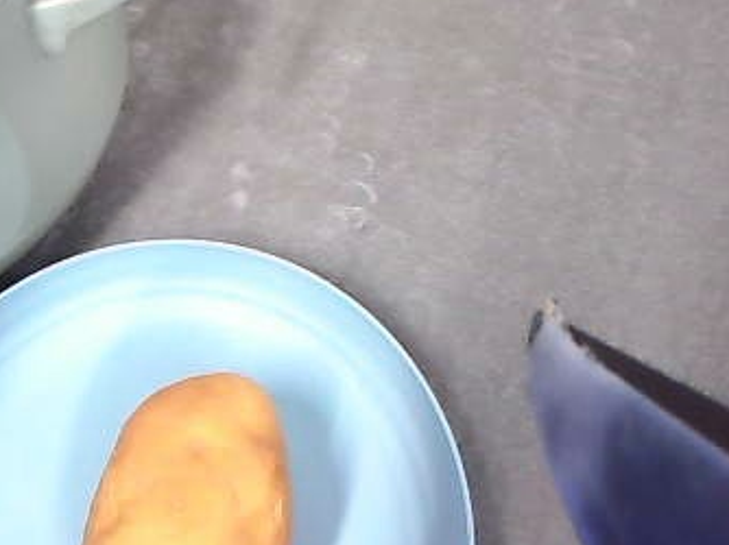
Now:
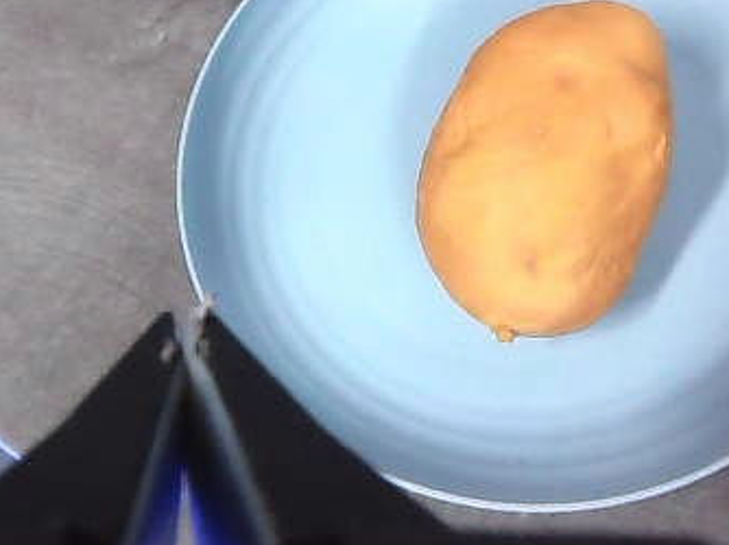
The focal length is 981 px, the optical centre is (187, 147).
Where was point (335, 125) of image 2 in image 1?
[5, 497]
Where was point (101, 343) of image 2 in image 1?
out of view
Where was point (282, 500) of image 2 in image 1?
on the gripper
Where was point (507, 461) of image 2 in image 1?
out of view
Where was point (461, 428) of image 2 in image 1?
out of view
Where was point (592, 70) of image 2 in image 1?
[218, 442]
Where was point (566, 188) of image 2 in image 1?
out of view
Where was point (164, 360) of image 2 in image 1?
on the gripper
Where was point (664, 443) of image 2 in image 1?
out of view
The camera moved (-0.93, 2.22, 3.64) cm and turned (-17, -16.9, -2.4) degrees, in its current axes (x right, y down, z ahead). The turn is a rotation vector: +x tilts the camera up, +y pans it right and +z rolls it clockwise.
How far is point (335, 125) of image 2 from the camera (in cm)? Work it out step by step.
In image 1: (5, 497)
Lens distortion: small
With the camera's turn undone = (5, 497) rotated by (17, 16.9, 2.4) degrees = (293, 187)
Parallax in y = 187 - 125 = 62 px
Pixels from centre = 187 - 147 = 40 px
Depth = (focal length × move down - pixels from centre × move ahead) / parallax = (981 × 2.22 - 40 × 3.64) / 62 = (2177.82 - 145.6) / 62 = 2032.22 / 62 = 32.8 cm
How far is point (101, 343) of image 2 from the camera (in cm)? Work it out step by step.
In image 1: out of view, so can't triangulate
Depth ≈ 33.9 cm
